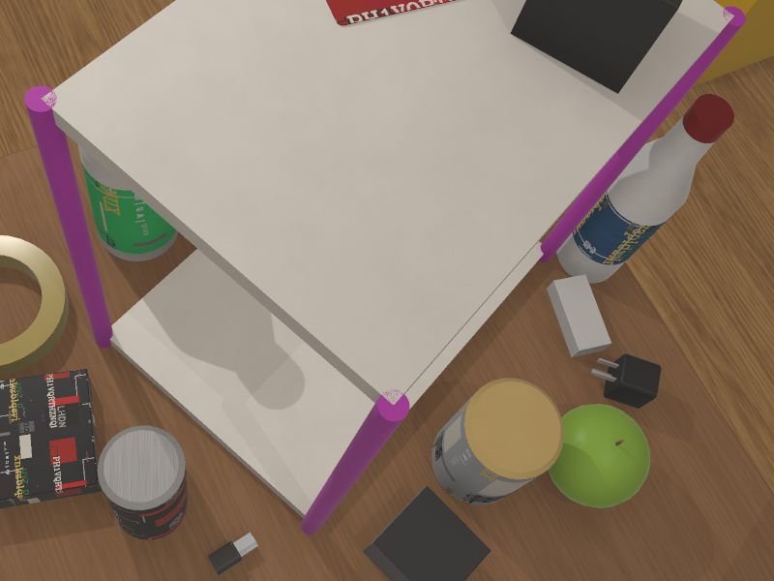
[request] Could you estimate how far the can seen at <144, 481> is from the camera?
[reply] 56.2 cm
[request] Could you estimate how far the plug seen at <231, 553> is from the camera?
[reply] 67.0 cm
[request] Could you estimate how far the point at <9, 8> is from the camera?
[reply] 164.7 cm
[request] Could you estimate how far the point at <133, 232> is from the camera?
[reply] 71.2 cm
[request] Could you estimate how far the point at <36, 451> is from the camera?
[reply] 65.8 cm
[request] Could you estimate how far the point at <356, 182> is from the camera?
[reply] 44.5 cm
